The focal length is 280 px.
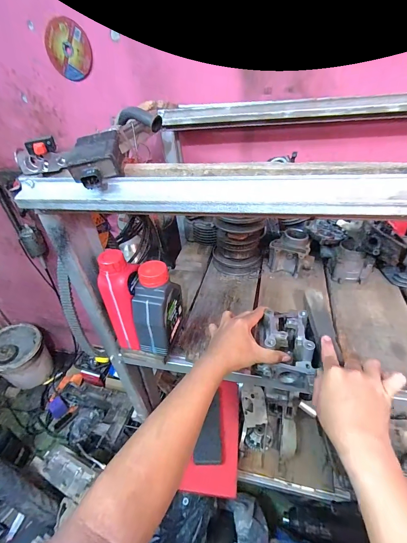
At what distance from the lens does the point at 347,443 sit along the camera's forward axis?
1.055ft

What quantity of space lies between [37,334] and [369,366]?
5.726ft

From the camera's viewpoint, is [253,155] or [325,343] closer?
[325,343]

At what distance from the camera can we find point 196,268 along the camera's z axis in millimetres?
834

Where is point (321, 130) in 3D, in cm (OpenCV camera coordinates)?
(34.6, -41.3, 82.4)

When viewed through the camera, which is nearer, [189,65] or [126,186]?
[126,186]

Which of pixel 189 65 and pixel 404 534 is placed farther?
pixel 189 65

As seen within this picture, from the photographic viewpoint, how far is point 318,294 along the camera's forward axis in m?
0.532

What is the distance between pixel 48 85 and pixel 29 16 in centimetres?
16.0

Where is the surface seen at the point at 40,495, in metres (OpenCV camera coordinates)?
(-0.591, 0.815, 1.025)

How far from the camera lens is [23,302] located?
64.70 inches

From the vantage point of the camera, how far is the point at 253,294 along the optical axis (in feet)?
2.379

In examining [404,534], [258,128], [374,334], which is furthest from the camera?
[258,128]

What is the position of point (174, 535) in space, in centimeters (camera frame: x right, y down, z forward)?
(-10.0, 89.9, 96.2)

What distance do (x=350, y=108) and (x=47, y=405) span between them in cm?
192.2

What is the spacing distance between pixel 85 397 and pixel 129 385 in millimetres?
1042

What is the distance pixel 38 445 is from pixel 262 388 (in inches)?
52.66

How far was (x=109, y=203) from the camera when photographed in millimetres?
355

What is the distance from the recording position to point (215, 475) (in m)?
0.861

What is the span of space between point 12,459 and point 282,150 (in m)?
1.778

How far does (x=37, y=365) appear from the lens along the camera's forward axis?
166.2 cm

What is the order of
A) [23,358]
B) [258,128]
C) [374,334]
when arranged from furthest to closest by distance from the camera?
[23,358] → [258,128] → [374,334]

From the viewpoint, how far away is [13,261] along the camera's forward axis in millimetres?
1451
